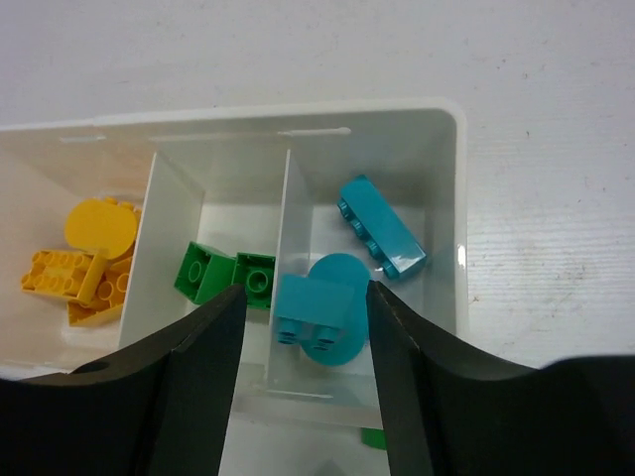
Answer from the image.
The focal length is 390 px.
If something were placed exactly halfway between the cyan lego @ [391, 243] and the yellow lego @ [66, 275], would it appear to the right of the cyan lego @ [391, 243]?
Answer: No.
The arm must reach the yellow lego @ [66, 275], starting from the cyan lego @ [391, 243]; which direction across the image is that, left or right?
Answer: Left.
